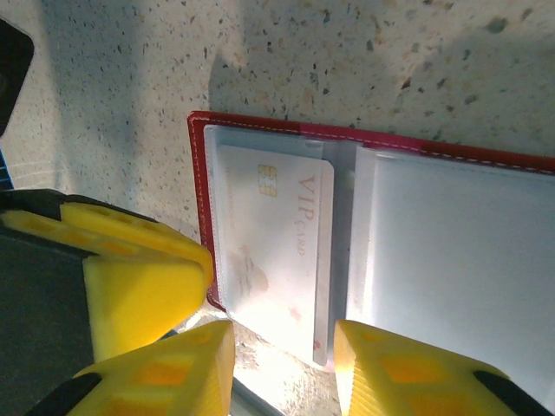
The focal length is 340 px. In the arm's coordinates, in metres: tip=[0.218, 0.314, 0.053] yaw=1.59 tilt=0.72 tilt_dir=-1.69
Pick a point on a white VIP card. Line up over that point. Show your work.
White VIP card: pixel (270, 191)
Going straight down, the gripper lands at: (345, 286)
Offset right in the picture ≈ -0.032 m
Offset up in the picture ≈ 0.028 m
Picture right, in the arm's axes = (cos(yaw), sin(yaw)) = (cos(1.59), sin(1.59)) = (-0.019, 1.000)
Picture up, in the arm's axes = (-sin(yaw), cos(yaw)) = (-1.000, -0.019)
Move = offset right × picture right + offset up × picture up = -0.032 × (-0.019, 1.000) + 0.028 × (-1.000, -0.019) = (-0.027, -0.033) m
Target = tip + move = (0.218, 0.314) + (-0.027, -0.033) = (0.191, 0.281) m
Length of the move = √((-0.027)² + (-0.033)²) = 0.043 m
Already lined up (within 0.02 m)? 0.043 ≥ 0.02, so no
